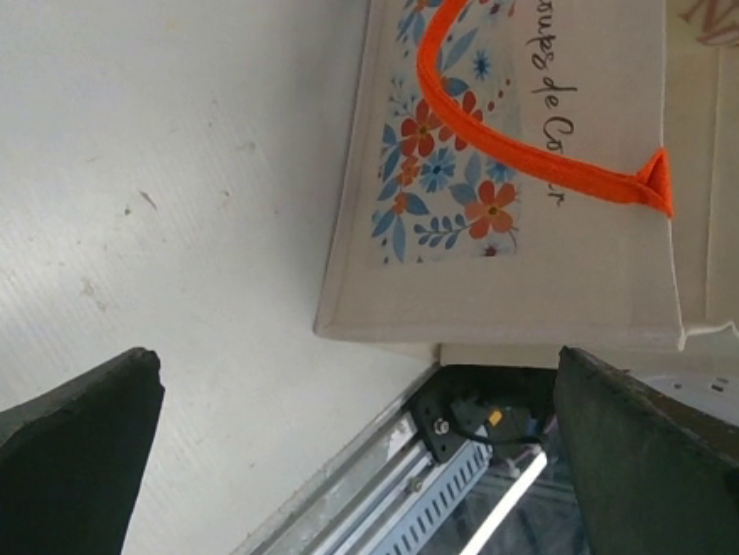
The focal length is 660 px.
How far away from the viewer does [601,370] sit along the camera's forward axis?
0.122 meters

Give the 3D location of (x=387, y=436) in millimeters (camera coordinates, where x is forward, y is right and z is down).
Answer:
(542, 14, 130)

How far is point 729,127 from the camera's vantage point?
448 mm

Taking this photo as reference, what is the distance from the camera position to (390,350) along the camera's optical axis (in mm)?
545

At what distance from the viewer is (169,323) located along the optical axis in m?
0.416

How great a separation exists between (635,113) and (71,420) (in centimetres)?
32.6

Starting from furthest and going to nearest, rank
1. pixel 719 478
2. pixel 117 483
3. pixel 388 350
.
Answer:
1. pixel 388 350
2. pixel 117 483
3. pixel 719 478

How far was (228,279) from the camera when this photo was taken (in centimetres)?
44.6

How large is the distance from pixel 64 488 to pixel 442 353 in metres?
0.477

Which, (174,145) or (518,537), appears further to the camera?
(518,537)

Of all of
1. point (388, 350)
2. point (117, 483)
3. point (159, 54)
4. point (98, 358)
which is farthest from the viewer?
point (388, 350)

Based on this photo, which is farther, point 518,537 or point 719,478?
point 518,537

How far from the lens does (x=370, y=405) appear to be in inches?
20.88

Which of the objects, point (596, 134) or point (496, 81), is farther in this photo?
point (496, 81)

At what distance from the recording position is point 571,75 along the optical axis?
1.266 feet

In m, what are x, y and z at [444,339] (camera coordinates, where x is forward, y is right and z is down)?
(0.427, 0.048, 0.040)

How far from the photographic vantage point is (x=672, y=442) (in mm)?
89

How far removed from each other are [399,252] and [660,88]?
204 mm

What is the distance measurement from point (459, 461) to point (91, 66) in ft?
1.438

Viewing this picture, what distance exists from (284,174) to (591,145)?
0.217m

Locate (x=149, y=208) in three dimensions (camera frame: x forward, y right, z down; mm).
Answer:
(409, -137, -43)

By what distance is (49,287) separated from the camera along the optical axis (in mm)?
367

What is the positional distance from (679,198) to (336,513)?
33.7 centimetres
